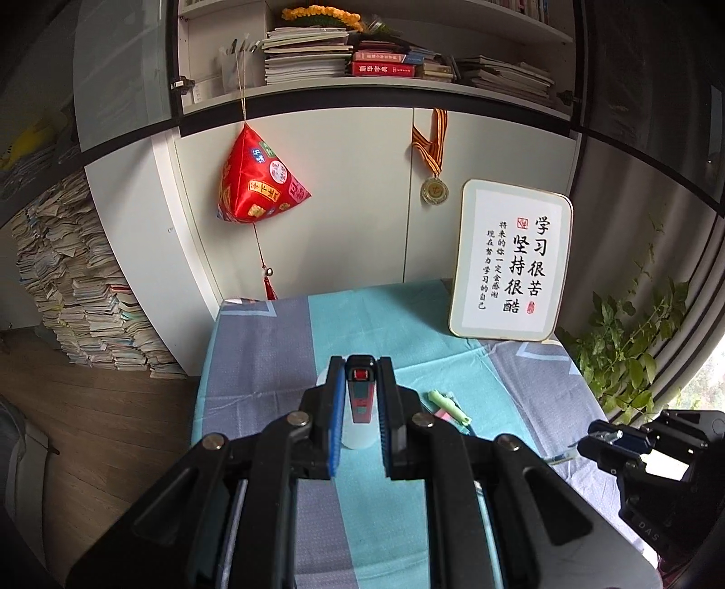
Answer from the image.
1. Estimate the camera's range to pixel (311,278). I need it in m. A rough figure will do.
0.73 m
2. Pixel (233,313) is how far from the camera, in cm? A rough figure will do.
46 cm
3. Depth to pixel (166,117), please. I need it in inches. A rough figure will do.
15 in
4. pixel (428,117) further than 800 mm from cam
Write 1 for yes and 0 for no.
0
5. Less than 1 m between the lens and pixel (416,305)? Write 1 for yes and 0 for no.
1
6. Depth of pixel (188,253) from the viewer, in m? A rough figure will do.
0.57 m
